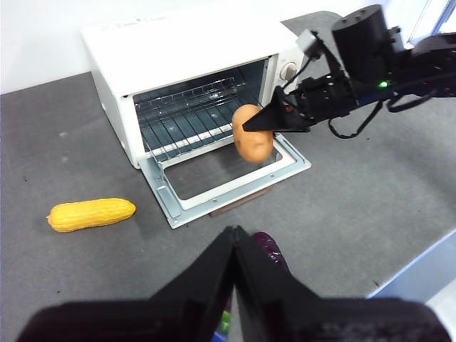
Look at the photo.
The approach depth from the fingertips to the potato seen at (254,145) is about 0.41 meters.
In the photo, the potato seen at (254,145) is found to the right of the gripper.
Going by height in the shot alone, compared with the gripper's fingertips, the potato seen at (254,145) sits higher.
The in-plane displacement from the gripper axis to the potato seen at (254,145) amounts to 0.03 meters to the right and 0.07 meters down.
